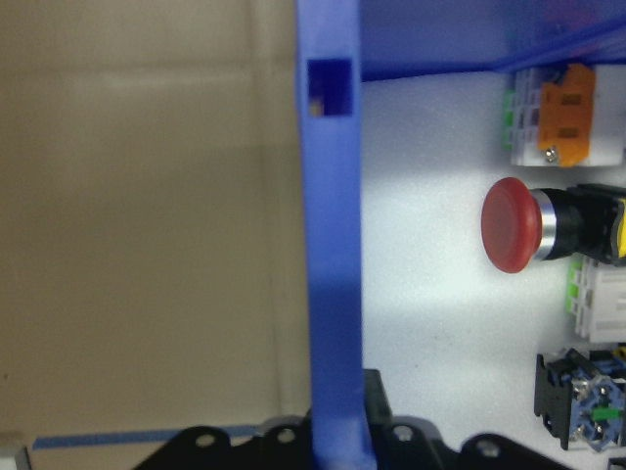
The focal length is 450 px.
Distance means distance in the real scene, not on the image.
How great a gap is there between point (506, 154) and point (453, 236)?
6.0 centimetres

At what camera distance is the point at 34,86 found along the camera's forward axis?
0.27 m

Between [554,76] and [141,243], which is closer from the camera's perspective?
[554,76]

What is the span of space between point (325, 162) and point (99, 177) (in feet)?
0.79

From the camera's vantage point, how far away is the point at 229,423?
1.080 ft

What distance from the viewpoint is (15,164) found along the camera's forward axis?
0.28 m

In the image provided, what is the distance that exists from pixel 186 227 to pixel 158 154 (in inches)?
1.92

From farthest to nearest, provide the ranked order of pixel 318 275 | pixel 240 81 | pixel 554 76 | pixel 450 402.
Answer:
pixel 450 402 → pixel 240 81 → pixel 554 76 → pixel 318 275

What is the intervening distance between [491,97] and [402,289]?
131 mm

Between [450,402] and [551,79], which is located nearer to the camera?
[551,79]

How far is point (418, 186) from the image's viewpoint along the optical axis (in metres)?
0.28

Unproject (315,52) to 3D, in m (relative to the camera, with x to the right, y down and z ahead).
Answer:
(0.000, -0.033, 0.083)

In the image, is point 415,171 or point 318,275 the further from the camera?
point 415,171

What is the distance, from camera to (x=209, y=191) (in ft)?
0.95

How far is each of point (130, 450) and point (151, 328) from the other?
0.332ft

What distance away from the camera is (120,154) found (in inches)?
10.96

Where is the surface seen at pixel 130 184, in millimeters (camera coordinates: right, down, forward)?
(-117, -31, 283)

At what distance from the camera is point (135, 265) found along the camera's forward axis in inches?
11.61

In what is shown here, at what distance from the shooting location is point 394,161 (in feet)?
0.92

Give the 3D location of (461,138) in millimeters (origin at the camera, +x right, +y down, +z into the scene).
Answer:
(88, -59, 278)

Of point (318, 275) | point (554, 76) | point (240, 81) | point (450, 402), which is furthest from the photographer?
point (450, 402)

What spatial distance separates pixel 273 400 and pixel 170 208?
0.15 m

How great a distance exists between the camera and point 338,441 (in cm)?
9.7
